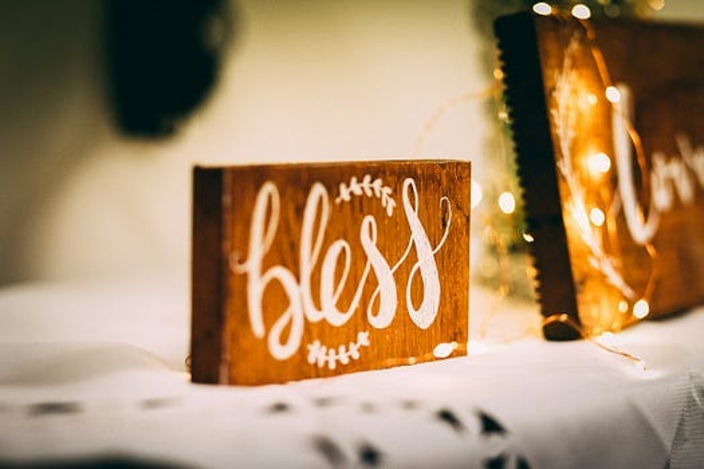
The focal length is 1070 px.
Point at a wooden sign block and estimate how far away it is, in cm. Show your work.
Pixel: (329, 268)
Edges: (195, 295), (468, 241)
Apparent span = sqrt((468 - 195)^2 + (295 - 241)^2) = 278 px
Real span: about 16.0 cm
Distance from the camera = focal length * real span / apparent span = 1070 * 16.0 / 278 = 61.6 cm
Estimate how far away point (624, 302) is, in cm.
73.3
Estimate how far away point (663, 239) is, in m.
0.78
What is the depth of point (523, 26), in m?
0.72
